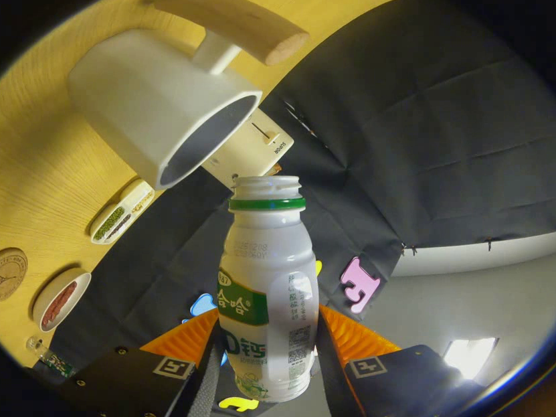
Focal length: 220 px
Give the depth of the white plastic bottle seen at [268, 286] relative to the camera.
94 mm
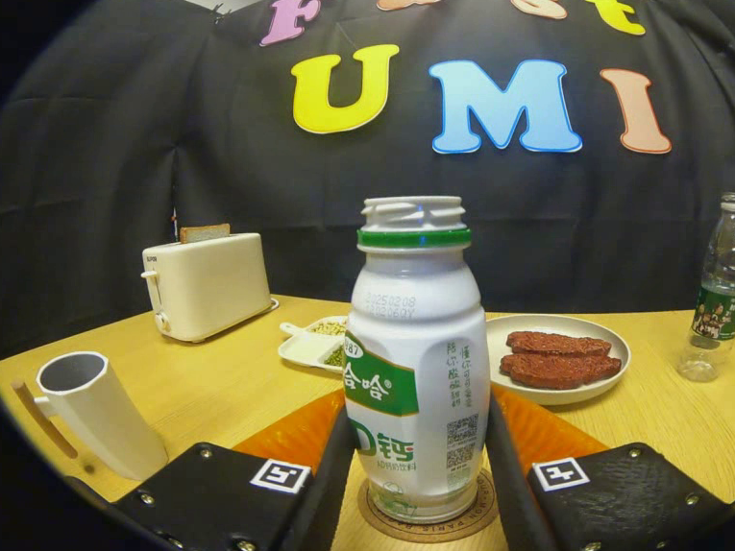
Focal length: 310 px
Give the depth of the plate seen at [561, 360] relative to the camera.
269 mm
